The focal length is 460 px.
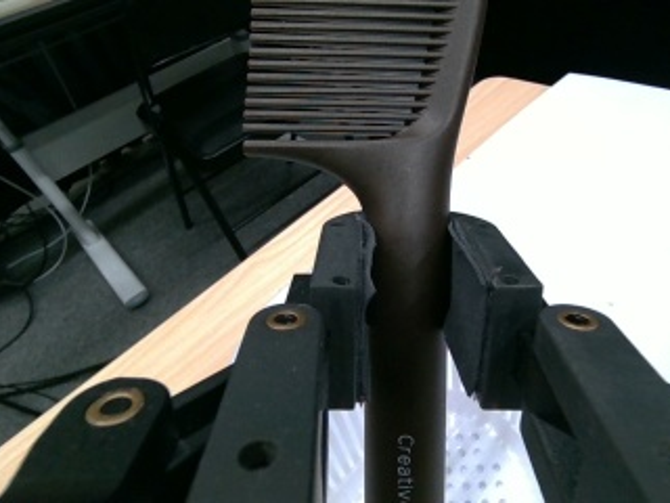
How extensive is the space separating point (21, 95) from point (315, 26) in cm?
172.6

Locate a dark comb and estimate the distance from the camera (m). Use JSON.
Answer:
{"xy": [407, 198], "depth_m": 0.090}

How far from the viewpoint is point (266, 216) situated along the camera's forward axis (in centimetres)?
147.6

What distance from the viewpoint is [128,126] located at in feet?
4.878

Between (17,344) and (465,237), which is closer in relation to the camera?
(465,237)

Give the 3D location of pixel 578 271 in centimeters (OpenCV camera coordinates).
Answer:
(16.6, 1.4, 29.6)

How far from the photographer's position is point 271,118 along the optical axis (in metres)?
0.090

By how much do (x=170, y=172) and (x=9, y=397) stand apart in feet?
2.271

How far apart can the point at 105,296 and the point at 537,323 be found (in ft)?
4.955

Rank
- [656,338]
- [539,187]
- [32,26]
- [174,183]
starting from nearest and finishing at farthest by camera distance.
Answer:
[656,338], [539,187], [32,26], [174,183]

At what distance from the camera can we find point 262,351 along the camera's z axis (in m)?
0.066

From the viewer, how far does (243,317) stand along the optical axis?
1.180 feet

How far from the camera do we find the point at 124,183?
6.060ft

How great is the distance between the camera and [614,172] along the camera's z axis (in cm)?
35.3

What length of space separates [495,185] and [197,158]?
0.806 metres

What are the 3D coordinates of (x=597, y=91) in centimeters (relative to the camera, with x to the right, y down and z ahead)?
(26.8, -16.4, 43.9)

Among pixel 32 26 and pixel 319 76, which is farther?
pixel 32 26

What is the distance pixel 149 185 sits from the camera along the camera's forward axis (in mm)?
1793
